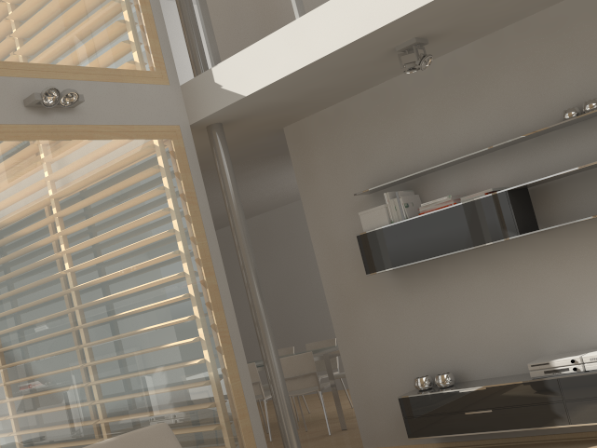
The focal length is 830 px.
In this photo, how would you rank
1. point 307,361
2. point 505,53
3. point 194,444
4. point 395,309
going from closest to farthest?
point 194,444, point 505,53, point 395,309, point 307,361

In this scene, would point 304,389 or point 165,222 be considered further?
point 304,389

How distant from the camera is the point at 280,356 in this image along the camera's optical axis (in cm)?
948

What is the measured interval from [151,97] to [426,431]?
3020mm

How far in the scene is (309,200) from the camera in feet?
22.0

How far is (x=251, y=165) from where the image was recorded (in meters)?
8.08

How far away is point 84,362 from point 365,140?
276 centimetres

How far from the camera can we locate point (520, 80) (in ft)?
18.1

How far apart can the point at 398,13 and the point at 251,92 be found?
119cm

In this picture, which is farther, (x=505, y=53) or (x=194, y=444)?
(x=505, y=53)

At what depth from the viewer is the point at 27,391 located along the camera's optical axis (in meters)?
4.44

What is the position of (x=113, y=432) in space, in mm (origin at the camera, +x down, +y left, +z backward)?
(1237, 1097, -4793)

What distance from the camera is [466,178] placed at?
5.82m

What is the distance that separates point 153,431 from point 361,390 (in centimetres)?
278

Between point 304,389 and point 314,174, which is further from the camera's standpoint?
point 304,389

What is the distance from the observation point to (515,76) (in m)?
5.54

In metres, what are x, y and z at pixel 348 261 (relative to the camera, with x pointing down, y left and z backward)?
(0.29, -0.39, -6.50)

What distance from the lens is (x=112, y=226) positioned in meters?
5.18

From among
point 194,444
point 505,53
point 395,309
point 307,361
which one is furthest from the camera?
point 307,361

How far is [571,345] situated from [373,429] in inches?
69.1

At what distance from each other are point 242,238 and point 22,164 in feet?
5.80

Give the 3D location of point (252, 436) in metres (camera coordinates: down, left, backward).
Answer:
(1.46, 0.31, -5.62)

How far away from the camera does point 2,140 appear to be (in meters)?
4.73
